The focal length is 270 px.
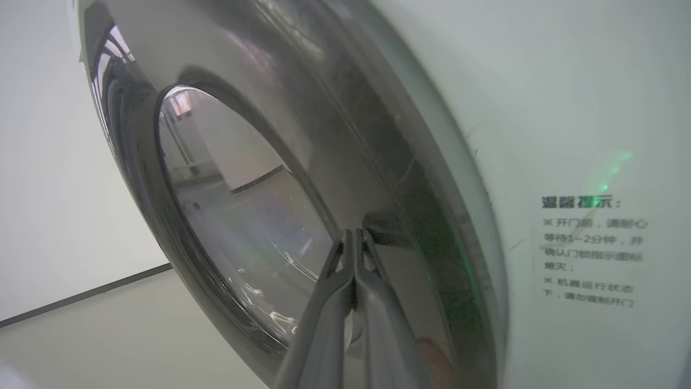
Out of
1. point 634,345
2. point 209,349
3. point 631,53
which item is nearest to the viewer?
point 631,53

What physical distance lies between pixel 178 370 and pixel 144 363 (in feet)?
0.53

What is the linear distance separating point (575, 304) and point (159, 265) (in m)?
1.53

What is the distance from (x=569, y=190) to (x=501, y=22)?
0.06 m

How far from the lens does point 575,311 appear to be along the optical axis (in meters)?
0.10

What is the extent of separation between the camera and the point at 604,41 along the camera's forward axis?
0.07 meters

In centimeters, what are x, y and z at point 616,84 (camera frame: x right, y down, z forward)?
(7.8, -3.2, 7.2)

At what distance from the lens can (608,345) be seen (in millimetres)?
97

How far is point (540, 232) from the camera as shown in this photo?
0.320ft

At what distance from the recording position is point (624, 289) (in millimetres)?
89

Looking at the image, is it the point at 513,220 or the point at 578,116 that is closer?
the point at 578,116

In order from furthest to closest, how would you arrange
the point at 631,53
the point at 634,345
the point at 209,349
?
the point at 209,349 > the point at 634,345 > the point at 631,53

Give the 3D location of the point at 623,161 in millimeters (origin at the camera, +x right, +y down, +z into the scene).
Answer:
(85, -10, 77)

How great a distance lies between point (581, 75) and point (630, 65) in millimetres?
11

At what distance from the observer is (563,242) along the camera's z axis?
3.74 inches

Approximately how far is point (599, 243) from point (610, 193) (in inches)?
0.75

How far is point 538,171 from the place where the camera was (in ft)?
0.30

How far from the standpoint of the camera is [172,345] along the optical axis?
2.807 ft

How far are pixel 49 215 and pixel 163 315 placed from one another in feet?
2.06

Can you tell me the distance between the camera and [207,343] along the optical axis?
32.45 inches

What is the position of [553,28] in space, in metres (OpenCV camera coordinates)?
(0.062, -0.049, 0.076)
